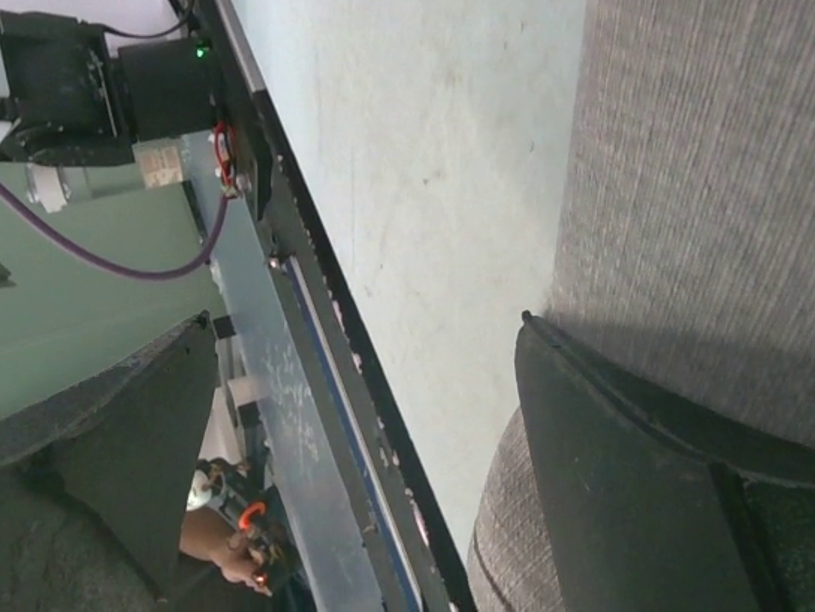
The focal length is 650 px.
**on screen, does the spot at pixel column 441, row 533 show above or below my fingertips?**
Below.

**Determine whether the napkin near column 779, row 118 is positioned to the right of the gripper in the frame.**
Yep.

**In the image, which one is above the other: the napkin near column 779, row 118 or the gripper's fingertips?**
The napkin near column 779, row 118.

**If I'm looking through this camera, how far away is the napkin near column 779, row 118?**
7.9 centimetres.

